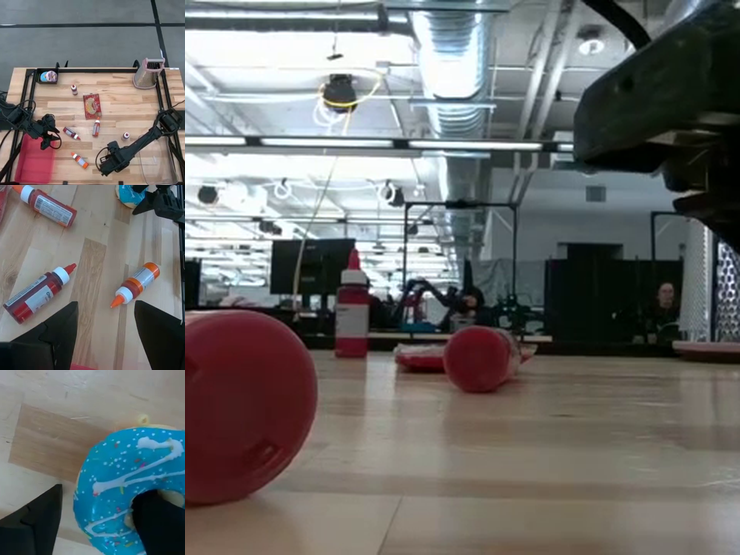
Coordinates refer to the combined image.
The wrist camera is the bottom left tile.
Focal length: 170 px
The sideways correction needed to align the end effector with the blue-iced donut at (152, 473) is 1 in right.
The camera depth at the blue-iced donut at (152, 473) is 3 in.
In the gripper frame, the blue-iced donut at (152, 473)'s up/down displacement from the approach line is 1 in up.
